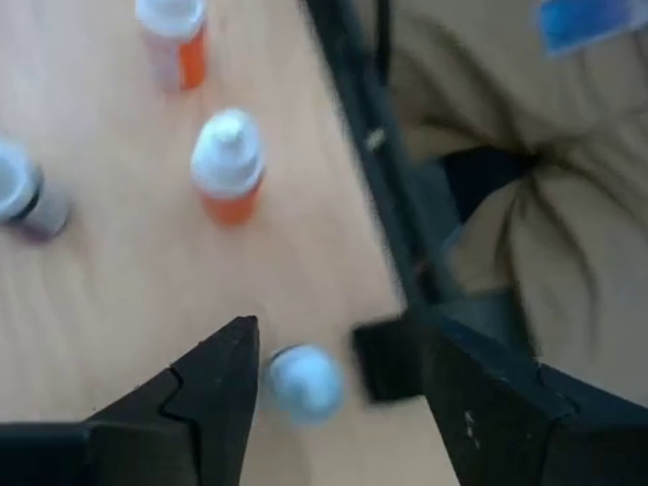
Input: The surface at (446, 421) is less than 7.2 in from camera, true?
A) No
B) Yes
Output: B
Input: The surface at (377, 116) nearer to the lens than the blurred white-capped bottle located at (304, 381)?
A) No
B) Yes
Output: A
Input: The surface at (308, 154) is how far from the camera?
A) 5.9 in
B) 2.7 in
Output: A
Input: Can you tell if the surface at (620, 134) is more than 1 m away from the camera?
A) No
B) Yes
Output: A
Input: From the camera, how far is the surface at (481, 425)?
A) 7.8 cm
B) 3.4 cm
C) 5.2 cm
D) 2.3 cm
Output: A
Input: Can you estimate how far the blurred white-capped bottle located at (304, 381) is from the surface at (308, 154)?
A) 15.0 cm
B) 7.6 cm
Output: B
